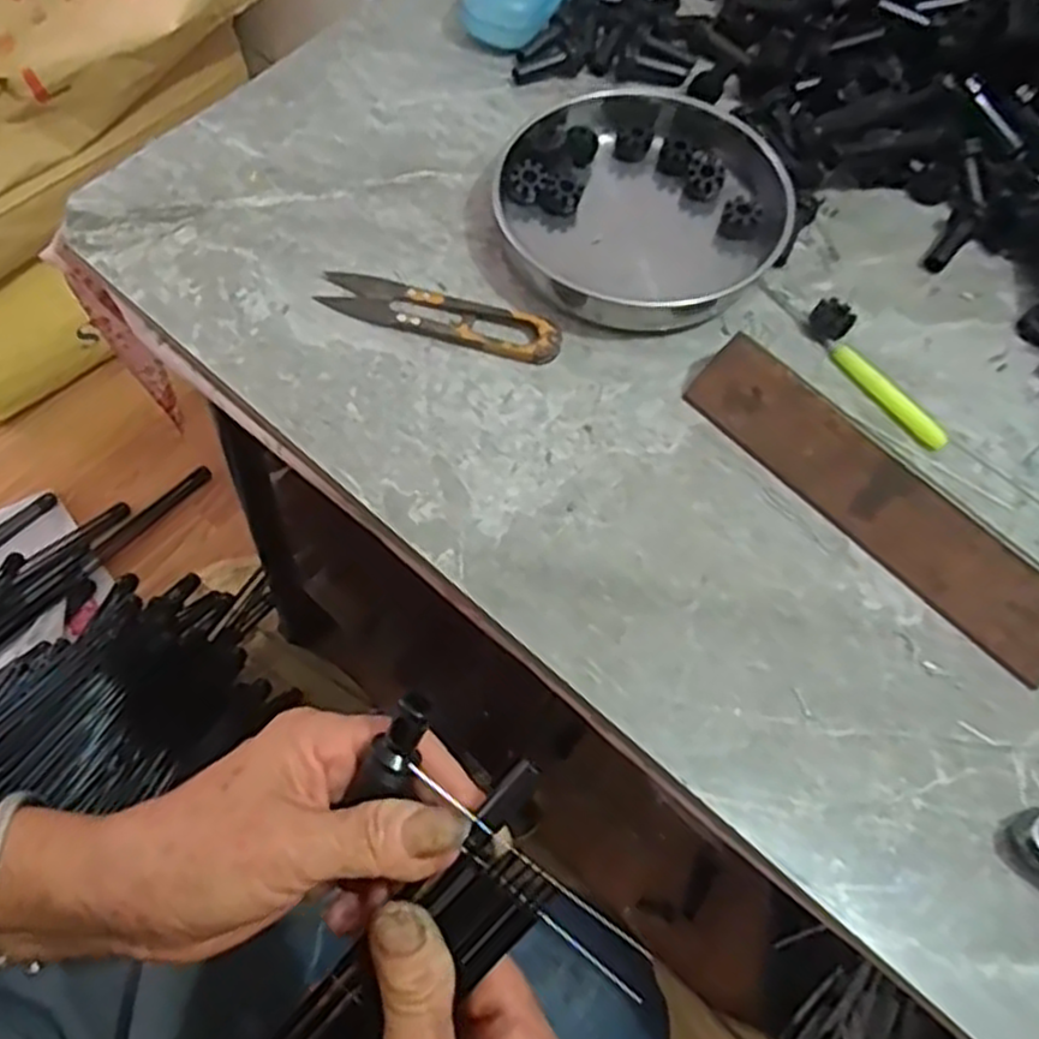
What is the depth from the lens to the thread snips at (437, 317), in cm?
42.1
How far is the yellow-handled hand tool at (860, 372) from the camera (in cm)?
40.6
